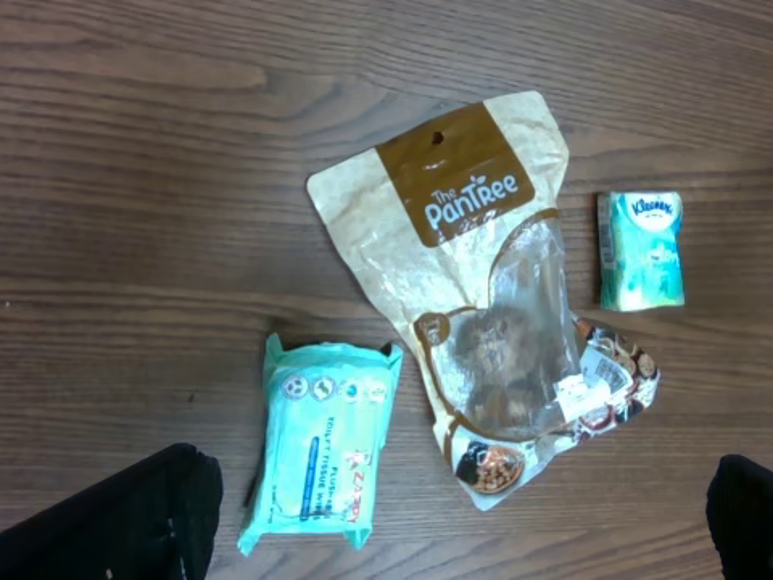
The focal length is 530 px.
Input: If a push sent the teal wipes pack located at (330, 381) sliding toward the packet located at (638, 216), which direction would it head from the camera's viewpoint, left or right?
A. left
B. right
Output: B. right
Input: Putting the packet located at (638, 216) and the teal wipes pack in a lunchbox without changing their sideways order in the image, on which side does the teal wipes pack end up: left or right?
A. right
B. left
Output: B. left
